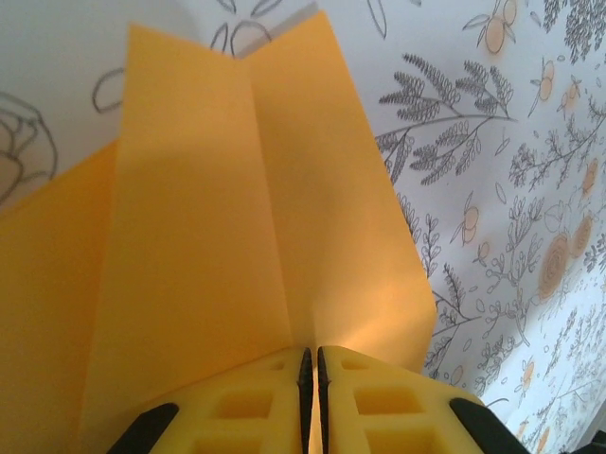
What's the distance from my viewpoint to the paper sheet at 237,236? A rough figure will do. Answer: around 7 centimetres
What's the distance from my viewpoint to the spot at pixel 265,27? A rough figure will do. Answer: around 7 centimetres
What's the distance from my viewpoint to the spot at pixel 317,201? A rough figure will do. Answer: around 8 centimetres
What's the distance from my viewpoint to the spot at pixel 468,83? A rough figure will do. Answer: around 11 centimetres
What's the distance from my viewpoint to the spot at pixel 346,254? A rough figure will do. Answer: around 9 centimetres
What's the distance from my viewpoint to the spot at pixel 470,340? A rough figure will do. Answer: around 16 centimetres
